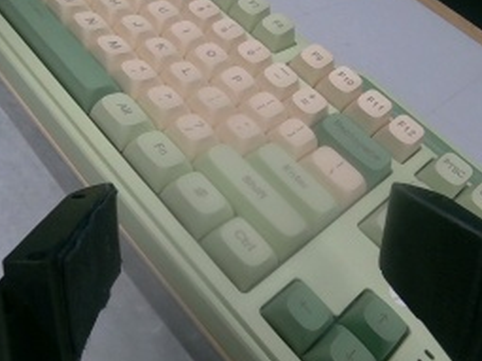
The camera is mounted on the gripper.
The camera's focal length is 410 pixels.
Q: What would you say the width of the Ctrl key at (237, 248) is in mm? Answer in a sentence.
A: The Ctrl key at (237, 248) is approximately 22 mm in width.
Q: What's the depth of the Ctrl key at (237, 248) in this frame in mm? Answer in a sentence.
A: The distance between the lens and the Ctrl key at (237, 248) is 138 mm.
